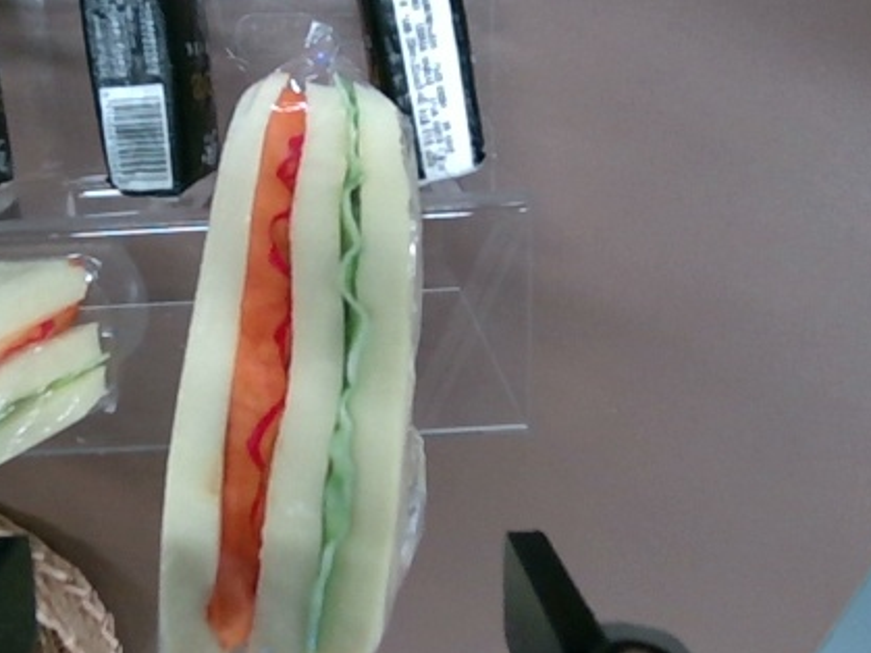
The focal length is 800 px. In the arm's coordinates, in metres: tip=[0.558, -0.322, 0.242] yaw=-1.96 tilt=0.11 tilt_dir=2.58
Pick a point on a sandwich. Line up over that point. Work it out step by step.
Sandwich: at (294, 389)
Going straight down, the gripper lands at: (282, 500)
Error right in the picture ≈ 0.002 m
Error up in the picture ≈ 0.018 m
Picture right, in the arm's axes = (cos(yaw), sin(yaw)) = (cos(-1.96), sin(-1.96)) = (-0.379, -0.925)
Picture up, in the arm's axes = (-sin(yaw), cos(yaw)) = (0.925, -0.379)
Move = error right × picture right + error up × picture up = 0.002 × (-0.379, -0.925) + 0.018 × (0.925, -0.379) = (0.016, -0.009) m
Goal = tip + move = (0.558, -0.322) + (0.016, -0.009) = (0.574, -0.331) m
Distance to move = √(0.016² + (-0.009)²) = 0.018 m
Lined up before the move (within 0.02 m)? 0.018 < 0.02, so yes
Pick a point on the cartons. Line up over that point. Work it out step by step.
Cartons: at (142, 67)
Going straight down, the gripper lands at: (282, 500)
Error right in the picture ≈ -0.046 m
Error up in the picture ≈ 0.090 m
Picture right, in the arm's axes = (cos(yaw), sin(yaw)) = (cos(-1.96), sin(-1.96)) = (-0.379, -0.925)
Picture up, in the arm's axes = (-sin(yaw), cos(yaw)) = (0.925, -0.379)
Move = error right × picture right + error up × picture up = -0.046 × (-0.379, -0.925) + 0.090 × (0.925, -0.379) = (0.101, 0.008) m
Goal = tip + move = (0.558, -0.322) + (0.101, 0.008) = (0.659, -0.314) m
Distance to move = √(0.101² + 0.008²) = 0.101 m
Lined up before the move (within 0.02 m)? 0.101 ≥ 0.02, so no
